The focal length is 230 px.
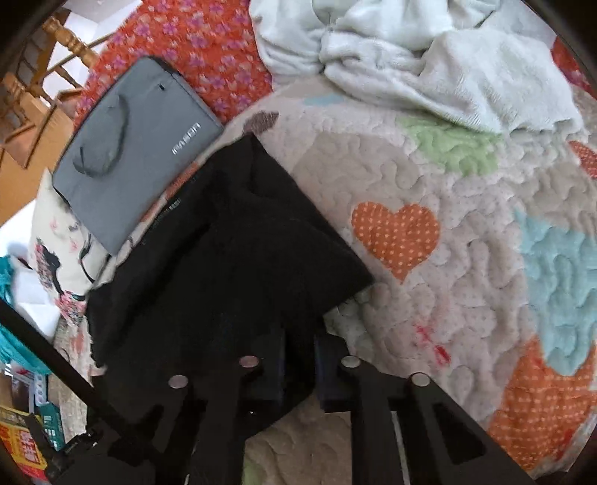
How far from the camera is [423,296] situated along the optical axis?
10.9 cm

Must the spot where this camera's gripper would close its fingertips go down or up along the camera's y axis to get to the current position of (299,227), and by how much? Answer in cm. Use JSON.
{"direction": "up", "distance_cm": 5.6}

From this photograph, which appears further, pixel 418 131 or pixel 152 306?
pixel 152 306

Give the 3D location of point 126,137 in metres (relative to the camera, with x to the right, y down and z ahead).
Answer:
(-0.333, -0.238, 0.314)

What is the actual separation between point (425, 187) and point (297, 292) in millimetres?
111

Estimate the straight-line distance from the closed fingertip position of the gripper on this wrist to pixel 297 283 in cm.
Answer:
2.1

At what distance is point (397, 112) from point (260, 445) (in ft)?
0.947

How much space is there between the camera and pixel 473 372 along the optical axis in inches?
2.94

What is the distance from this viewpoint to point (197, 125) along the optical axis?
0.332m

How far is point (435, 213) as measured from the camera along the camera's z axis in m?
0.123

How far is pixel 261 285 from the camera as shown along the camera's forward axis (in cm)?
14.8

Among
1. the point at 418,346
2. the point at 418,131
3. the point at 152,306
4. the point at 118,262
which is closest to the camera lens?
the point at 418,346

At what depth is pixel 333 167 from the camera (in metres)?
0.188

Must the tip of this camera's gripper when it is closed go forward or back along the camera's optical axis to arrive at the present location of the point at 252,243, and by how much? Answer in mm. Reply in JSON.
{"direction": "forward", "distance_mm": 33}

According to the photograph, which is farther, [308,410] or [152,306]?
[152,306]

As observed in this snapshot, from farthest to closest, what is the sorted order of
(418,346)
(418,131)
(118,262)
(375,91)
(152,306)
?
(118,262) → (152,306) → (375,91) → (418,131) → (418,346)

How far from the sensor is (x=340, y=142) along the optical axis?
0.195m

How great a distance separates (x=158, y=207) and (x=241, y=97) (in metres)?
0.304

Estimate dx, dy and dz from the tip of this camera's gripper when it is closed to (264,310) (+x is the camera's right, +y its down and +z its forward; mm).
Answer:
(-20, -3, 11)

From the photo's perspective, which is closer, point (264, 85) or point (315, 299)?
point (315, 299)

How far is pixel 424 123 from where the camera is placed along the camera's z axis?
0.498 feet

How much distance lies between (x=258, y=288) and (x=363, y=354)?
3.08 inches

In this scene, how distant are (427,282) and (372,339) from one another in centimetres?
4.3

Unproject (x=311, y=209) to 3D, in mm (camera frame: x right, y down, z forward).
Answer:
(12, -36, 168)

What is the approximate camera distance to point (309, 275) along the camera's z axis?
5.05 inches

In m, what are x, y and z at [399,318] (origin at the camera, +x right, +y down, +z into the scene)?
(0.056, 0.033, 0.112)

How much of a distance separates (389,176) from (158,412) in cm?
18.7
